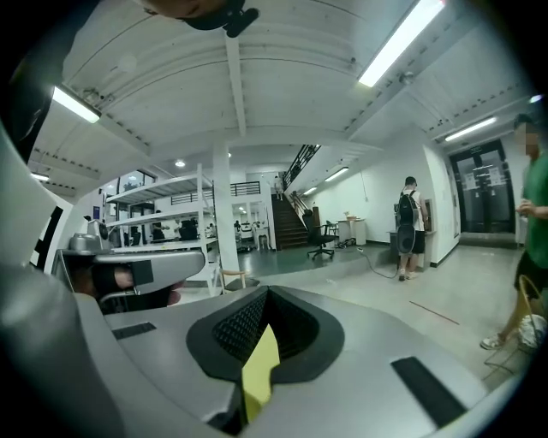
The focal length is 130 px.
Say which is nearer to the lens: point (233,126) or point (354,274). point (233,126)
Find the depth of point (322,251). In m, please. 2.55
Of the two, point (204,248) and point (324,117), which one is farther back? point (324,117)
